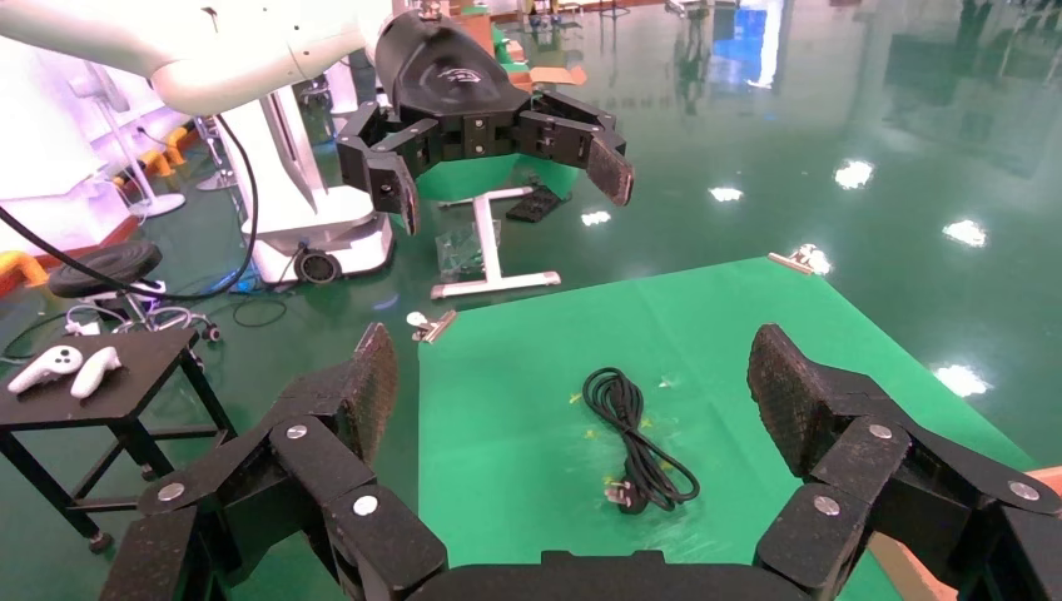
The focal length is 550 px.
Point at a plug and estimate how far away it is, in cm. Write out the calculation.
Location: (625, 495)
Opposite edges: (612, 482), (640, 513)
Size in the image = √((640 - 612)² + (513 - 482)²) = 42 px
True size ≈ 3.7 cm
Depth = focal length × true size / size in the image = 550 × 3.7 / 42 = 48.5 cm
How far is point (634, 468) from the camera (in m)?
0.53
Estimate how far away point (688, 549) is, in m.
0.47
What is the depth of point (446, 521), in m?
0.50
